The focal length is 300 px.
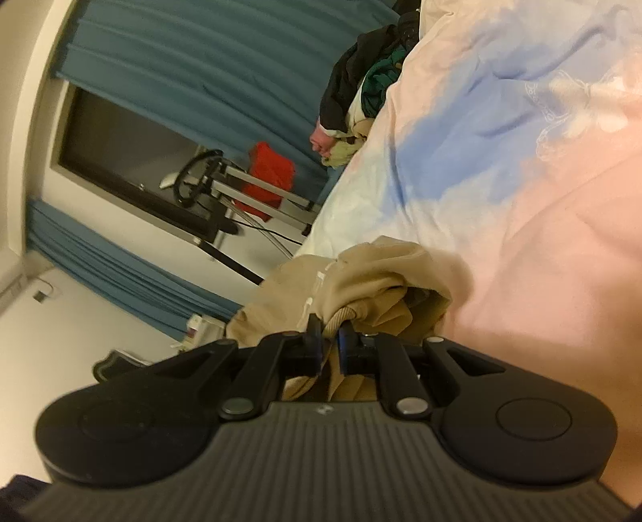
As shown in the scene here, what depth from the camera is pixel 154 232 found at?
1.70 meters

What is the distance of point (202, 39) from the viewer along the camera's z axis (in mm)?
1141

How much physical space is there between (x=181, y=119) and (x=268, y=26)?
0.65 m

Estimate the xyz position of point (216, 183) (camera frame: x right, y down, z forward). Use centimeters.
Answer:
(-39.7, -23.9, 101.1)

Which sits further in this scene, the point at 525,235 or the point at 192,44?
the point at 192,44

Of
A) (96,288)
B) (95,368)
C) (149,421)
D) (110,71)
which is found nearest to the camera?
(149,421)

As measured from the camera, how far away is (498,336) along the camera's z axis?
0.15 m

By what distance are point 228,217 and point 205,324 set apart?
0.67 metres

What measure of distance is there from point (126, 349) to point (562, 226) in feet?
7.09

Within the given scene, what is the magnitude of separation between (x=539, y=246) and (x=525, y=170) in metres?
0.06

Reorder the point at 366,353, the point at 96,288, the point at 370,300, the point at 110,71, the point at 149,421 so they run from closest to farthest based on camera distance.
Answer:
the point at 149,421
the point at 366,353
the point at 370,300
the point at 110,71
the point at 96,288

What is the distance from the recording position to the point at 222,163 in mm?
1160

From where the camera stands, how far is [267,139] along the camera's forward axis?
139.8 cm

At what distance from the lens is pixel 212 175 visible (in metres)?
1.05

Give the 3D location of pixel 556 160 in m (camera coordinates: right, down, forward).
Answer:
(0.150, -0.058, 0.145)

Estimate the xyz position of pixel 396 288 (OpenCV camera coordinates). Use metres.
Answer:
(0.034, 0.019, 0.142)

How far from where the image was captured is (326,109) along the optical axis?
1.04 m

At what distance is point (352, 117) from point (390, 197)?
802 millimetres

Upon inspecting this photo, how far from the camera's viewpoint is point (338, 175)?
4.128ft

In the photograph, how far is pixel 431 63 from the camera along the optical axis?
0.35m

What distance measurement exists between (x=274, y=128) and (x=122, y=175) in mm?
1142

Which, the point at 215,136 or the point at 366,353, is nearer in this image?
the point at 366,353
